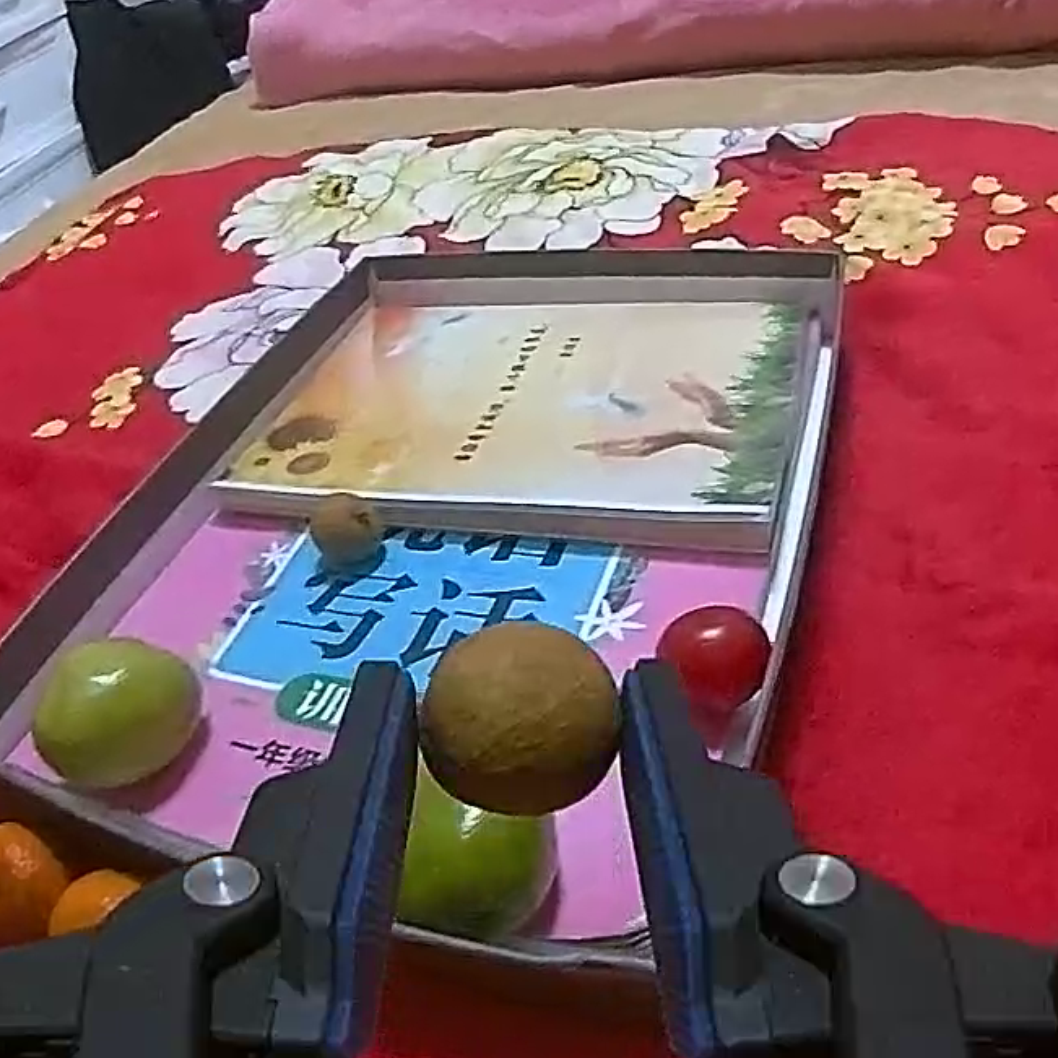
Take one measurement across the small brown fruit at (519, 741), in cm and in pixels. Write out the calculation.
Actual size ≈ 2.3 cm
Endpoints: (519, 623), (519, 815)
Apparent size = 815 - 623 = 192 px
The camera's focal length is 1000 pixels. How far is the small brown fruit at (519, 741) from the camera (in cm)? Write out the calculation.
Distance from the camera = focal length · actual size / apparent size = 1000 · 2.3 / 192 = 12.0 cm
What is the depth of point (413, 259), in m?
0.46
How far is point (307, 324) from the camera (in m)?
0.43
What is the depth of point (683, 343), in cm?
39.2
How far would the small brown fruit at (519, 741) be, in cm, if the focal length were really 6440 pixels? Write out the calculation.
Distance from the camera = focal length · actual size / apparent size = 6440 · 2.3 / 192 = 77.1 cm
